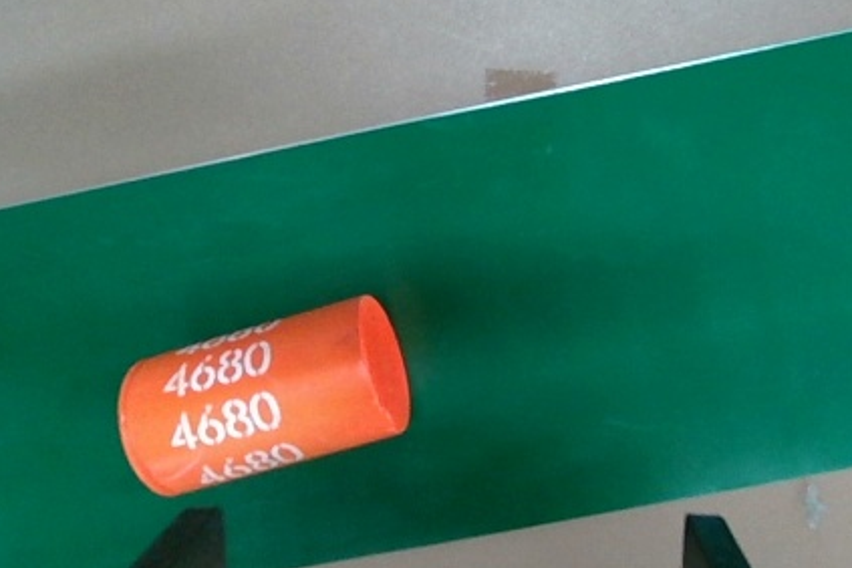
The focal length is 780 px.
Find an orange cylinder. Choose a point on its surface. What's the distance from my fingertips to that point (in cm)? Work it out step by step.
Where the fingertips would meet: pixel (461, 532), depth ≈ 16.4 cm
Orange cylinder: pixel (250, 401), depth ≈ 22.1 cm
Ahead = object depth − fingertip depth = 22.1 − 16.4 = 5.7 cm
Right of the fingertips ≈ -6.4 cm
Down from the fingertips ≈ -1.6 cm
Straight-line distance = √(ahead² + right² + down²) = √(5.7² + (-6.4)² + (-1.6)²) = 8.7 cm
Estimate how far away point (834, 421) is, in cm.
26.9
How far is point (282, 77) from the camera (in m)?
0.323
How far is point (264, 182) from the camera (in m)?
0.259
